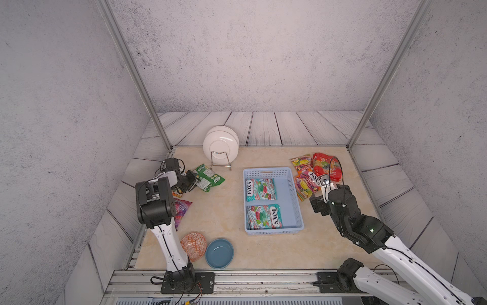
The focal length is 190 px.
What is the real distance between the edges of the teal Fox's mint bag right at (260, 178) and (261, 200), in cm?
12.3
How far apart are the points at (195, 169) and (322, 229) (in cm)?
72.2
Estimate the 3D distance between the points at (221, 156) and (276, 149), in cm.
37.2
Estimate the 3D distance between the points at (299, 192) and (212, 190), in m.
0.462
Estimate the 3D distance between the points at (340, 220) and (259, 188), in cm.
50.3
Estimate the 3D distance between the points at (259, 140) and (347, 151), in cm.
57.1
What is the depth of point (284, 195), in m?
0.999
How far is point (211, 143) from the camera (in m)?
1.033
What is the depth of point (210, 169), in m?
1.100
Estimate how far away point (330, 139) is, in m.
1.241
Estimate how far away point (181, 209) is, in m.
0.930
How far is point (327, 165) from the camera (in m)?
1.065
